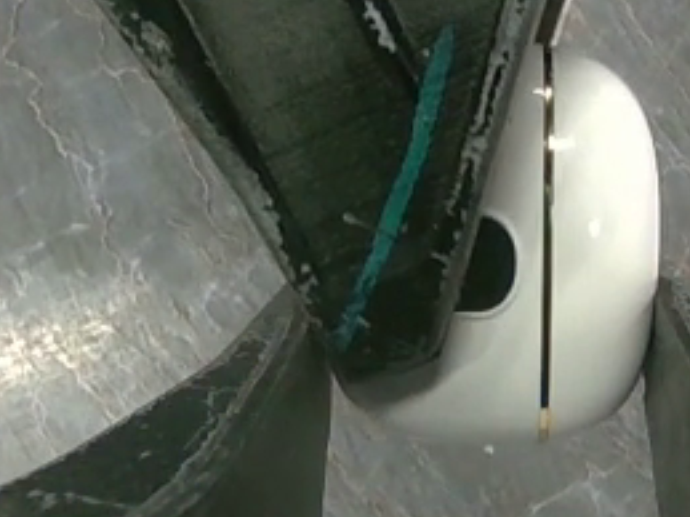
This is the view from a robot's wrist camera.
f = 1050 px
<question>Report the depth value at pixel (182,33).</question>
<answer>12cm</answer>
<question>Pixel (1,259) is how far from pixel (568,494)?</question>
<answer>19cm</answer>
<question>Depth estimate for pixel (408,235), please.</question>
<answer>12cm</answer>
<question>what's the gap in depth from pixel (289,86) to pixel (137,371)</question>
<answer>20cm</answer>
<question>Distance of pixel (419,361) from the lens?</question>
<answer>13cm</answer>
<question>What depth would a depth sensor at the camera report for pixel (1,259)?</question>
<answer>33cm</answer>
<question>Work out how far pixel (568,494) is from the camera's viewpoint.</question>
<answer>33cm</answer>
